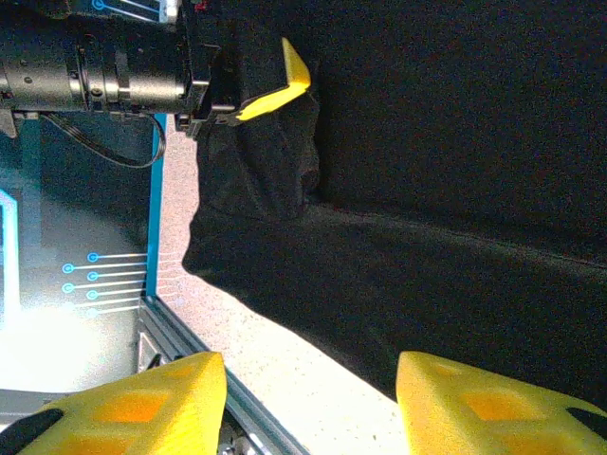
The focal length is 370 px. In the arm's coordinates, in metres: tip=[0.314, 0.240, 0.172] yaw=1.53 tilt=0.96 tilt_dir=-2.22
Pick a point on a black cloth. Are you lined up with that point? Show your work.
Black cloth: pixel (441, 234)
Spot straight below the gripper: (533, 300)
Error right in the picture ≈ -0.052 m
Error up in the picture ≈ 0.036 m
Picture right, in the arm's axes = (cos(yaw), sin(yaw)) = (cos(1.53), sin(1.53)) = (0.041, 0.999)
Picture up, in the arm's axes = (-sin(yaw), cos(yaw)) = (-0.999, 0.041)
Move = error right × picture right + error up × picture up = -0.052 × (0.041, 0.999) + 0.036 × (-0.999, 0.041) = (-0.038, -0.050) m
New position = tip + move = (0.314, 0.240) + (-0.038, -0.050) = (0.276, 0.190) m
Length of the move = √((-0.038)² + (-0.050)²) = 0.063 m
Lined up (within 0.02 m)? 0.063 ≥ 0.02, so no
